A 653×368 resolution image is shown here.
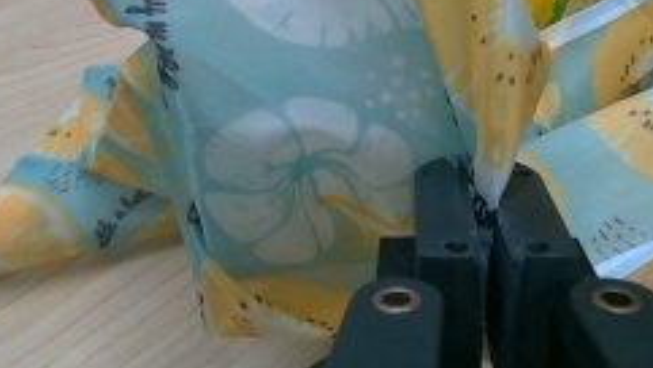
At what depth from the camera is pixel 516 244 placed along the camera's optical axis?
0.076 meters

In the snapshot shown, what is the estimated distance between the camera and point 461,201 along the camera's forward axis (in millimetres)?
87

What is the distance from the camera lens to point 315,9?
9.3cm

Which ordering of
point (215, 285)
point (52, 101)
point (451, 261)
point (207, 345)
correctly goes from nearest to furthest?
1. point (451, 261)
2. point (215, 285)
3. point (207, 345)
4. point (52, 101)

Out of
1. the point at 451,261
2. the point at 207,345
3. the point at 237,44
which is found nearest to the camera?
the point at 451,261

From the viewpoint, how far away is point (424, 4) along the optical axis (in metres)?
0.086

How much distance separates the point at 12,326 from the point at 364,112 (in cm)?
14.8

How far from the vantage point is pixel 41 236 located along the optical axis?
192mm

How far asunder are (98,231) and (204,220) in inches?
3.64

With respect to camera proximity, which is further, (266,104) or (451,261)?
(266,104)

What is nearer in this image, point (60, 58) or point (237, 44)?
point (237, 44)

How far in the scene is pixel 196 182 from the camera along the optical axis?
110 mm

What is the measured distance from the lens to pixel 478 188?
92 mm

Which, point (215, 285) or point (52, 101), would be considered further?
point (52, 101)

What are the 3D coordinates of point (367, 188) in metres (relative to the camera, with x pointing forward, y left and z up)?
(0.104, -0.008, -0.001)

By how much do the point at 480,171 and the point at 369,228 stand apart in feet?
0.088

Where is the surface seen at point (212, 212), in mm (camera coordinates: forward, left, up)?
(114, 21, -5)

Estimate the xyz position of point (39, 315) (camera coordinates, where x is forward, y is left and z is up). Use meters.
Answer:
(0.193, 0.086, -0.040)

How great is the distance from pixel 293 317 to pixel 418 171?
5.4 cm

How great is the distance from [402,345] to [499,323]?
0.077ft

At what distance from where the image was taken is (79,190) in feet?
0.632

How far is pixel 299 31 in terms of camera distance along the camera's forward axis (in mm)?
95
